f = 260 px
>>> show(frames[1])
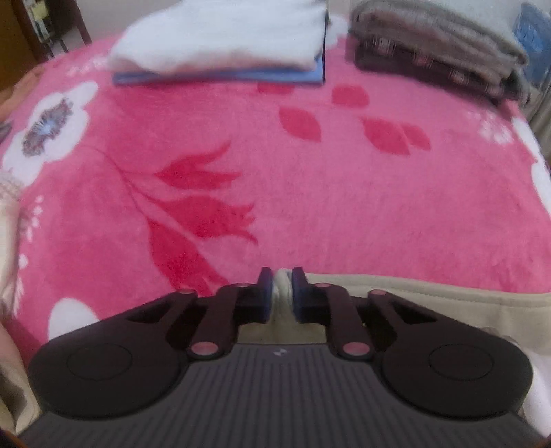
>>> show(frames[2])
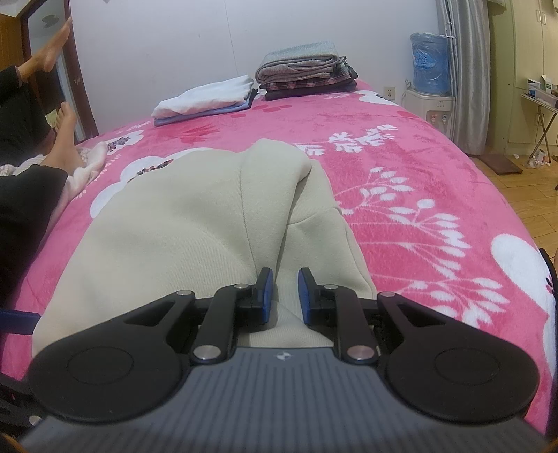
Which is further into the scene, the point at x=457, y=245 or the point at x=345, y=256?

the point at x=457, y=245

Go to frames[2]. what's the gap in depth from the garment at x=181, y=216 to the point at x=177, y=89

132.0 cm

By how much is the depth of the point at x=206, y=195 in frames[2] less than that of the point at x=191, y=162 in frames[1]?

4.4 cm

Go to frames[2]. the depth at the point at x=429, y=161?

28.3 cm

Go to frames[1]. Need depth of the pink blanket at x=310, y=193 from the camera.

19.8 cm

